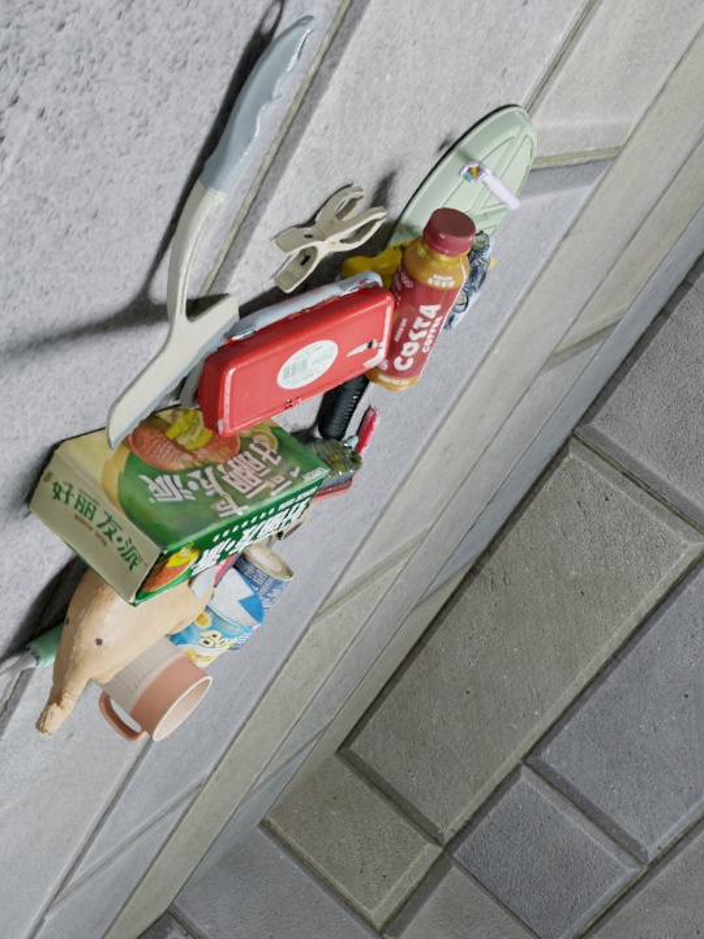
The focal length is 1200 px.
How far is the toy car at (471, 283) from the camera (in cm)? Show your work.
Opposite edges: (486, 231), (453, 329)
Actual size ≈ 9.9 cm
Size in the image = √((486 − 453)² + (329 − 231)²) = 103 px
Depth = focal length × actual size ÷ size in the image = 1200 × 9.9 ÷ 103 = 115.3 cm
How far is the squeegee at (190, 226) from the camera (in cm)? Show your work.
Opposite edges: (296, 21), (157, 407)
Actual size ≈ 25.4 cm
Size in the image = √((296 − 157)² + (407 − 21)²) = 410 px
Depth = focal length × actual size ÷ size in the image = 1200 × 25.4 ÷ 410 = 74.3 cm
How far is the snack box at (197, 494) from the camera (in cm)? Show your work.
Opposite edges: (61, 542), (287, 431)
Actual size ≈ 19.4 cm
Size in the image = √((287 − 61)² + (542 − 431)²) = 252 px
Depth = focal length × actual size ÷ size in the image = 1200 × 19.4 ÷ 252 = 92.4 cm
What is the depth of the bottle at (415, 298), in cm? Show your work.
Opposite edges: (457, 210), (385, 388)
Actual size ≈ 16.4 cm
Size in the image = √((457 − 385)² + (388 − 210)²) = 192 px
Depth = focal length × actual size ÷ size in the image = 1200 × 16.4 ÷ 192 = 102.5 cm
